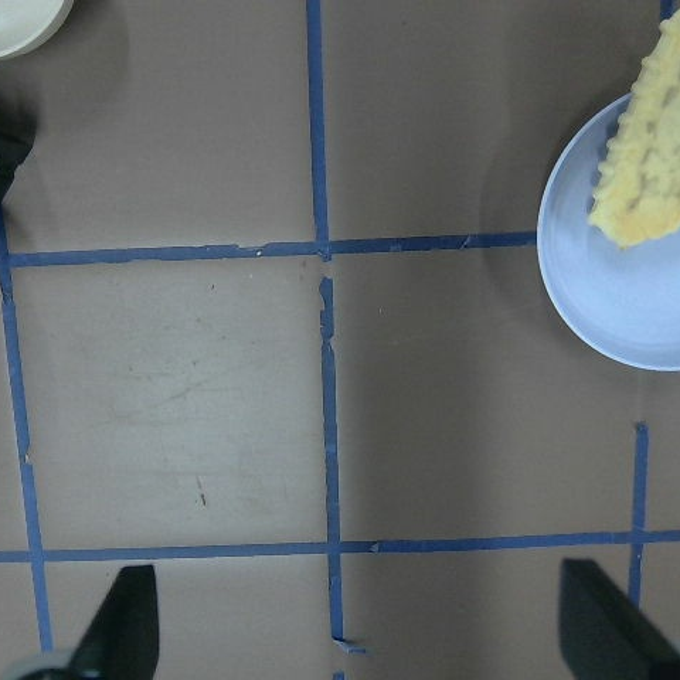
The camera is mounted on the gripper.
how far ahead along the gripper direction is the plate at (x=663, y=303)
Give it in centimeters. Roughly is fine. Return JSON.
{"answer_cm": 33}
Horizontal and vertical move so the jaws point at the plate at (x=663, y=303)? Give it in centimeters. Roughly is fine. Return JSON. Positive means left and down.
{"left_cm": -25, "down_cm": -5}
